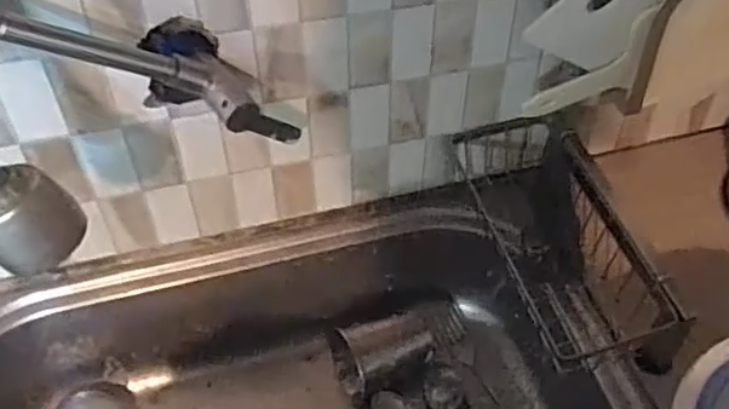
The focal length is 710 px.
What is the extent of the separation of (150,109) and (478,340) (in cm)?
42.9

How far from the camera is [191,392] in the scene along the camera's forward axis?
0.771 meters

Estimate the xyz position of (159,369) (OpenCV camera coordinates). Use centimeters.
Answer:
(-21.2, 17.1, 77.2)

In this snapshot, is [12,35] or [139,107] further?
[139,107]

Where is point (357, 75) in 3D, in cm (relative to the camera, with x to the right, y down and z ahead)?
(-0.5, -11.1, 60.7)

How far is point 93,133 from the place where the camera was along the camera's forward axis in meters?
0.582

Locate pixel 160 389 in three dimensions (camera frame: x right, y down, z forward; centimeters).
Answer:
(-20.9, 18.9, 76.7)

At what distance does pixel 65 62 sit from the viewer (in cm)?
53.4

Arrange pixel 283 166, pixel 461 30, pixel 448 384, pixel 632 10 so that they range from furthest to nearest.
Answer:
pixel 448 384, pixel 283 166, pixel 461 30, pixel 632 10

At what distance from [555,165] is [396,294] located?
0.248 m

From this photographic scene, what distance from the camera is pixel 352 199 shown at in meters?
0.720

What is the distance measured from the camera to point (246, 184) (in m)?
0.663

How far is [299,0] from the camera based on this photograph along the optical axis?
541 millimetres

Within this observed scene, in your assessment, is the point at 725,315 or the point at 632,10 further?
the point at 725,315

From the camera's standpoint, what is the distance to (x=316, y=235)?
72.9 cm

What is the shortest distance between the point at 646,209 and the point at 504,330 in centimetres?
23.6

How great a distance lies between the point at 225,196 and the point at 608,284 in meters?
0.359

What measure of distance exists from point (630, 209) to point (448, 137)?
305 millimetres

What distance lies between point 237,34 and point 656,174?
0.545 meters

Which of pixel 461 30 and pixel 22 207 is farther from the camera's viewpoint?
pixel 461 30

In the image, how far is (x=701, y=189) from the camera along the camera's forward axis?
0.801 meters

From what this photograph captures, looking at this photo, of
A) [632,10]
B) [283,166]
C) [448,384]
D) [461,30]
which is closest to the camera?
[632,10]

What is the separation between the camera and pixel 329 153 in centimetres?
66.8
